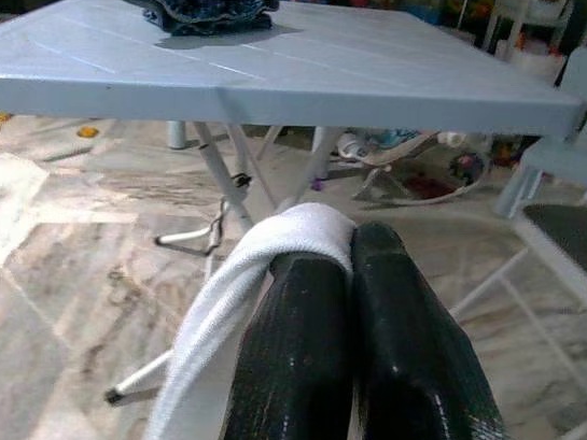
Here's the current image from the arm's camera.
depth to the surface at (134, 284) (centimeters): 119
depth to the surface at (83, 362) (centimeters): 99
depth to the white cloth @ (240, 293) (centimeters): 8
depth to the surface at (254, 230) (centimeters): 9
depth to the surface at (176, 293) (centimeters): 118
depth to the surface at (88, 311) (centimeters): 110
